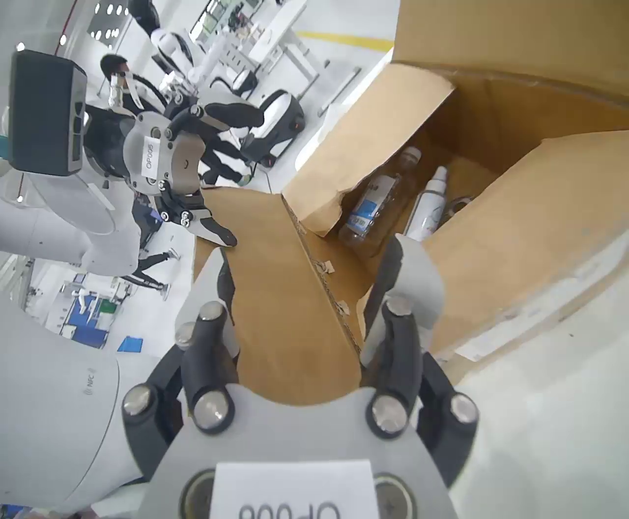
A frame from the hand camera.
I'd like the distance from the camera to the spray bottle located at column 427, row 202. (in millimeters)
Roughly 320 mm.
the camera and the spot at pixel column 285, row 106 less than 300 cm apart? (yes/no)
Yes.
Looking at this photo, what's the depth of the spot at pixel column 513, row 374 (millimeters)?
Roughly 219 mm.
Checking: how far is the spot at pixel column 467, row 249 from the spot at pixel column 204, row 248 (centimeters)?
Roughly 22.4 cm.
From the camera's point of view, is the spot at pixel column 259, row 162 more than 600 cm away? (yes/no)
No.
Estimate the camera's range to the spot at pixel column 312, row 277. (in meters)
Roughly 0.249 m.
